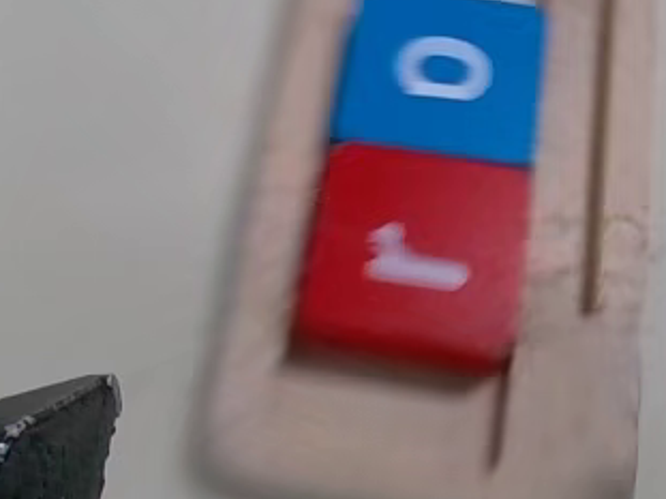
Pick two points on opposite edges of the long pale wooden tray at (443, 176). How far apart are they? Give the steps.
True size ~ 6.0 cm
Edges: (257, 166), (648, 189)
Size in pixels = sqrt((648 - 257)**2 + (189 - 166)**2) = 392 px
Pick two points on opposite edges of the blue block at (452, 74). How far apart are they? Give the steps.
True size ~ 2.9 cm
Edges: (346, 60), (537, 86)
Size in pixels = sqrt((537 - 346)**2 + (86 - 60)**2) = 193 px
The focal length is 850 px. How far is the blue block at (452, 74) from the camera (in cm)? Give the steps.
Distance from the camera = focal length * true size / size in pixels = 850 * 2.9 / 193 = 12.8 cm
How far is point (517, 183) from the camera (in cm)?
12.3
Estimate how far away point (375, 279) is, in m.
0.116
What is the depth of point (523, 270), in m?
0.120
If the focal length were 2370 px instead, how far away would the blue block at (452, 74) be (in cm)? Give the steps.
Distance from the camera = focal length * true size / size in pixels = 2370 * 2.9 / 193 = 35.6 cm
